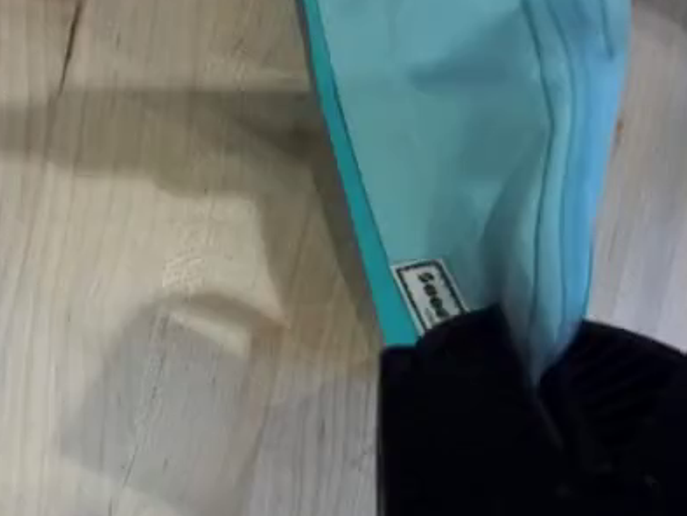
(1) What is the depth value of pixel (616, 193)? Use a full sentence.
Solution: Pixel (616, 193) appears at a camera distance of 26.4 centimeters.
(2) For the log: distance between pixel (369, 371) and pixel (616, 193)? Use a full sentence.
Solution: The segment joining pixel (369, 371) and pixel (616, 193) has a length of 12.7 centimeters.
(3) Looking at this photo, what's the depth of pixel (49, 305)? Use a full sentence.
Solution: Measured from the camera, pixel (49, 305) is 22.8 centimeters away.
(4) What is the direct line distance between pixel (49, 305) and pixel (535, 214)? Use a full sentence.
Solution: The estimated distance from pixel (535, 214) to pixel (49, 305) is 16.8 centimeters.
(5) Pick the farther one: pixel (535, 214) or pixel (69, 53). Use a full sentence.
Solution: Depth comparison of pixel (535, 214) and pixel (69, 53): the farther is pixel (69, 53).
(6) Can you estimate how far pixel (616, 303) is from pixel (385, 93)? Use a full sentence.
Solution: In the real scene, pixel (385, 93) and pixel (616, 303) are separated by 14.6 centimeters, point to point.
